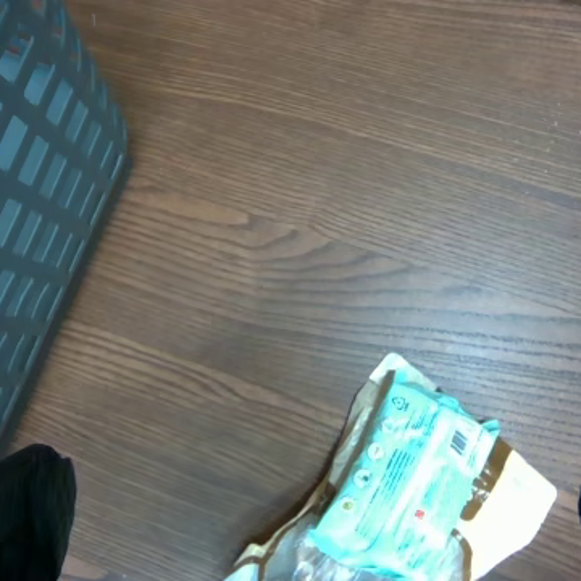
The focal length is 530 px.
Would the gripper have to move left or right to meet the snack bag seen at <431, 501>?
Right.
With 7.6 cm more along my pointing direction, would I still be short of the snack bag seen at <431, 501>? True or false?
True.
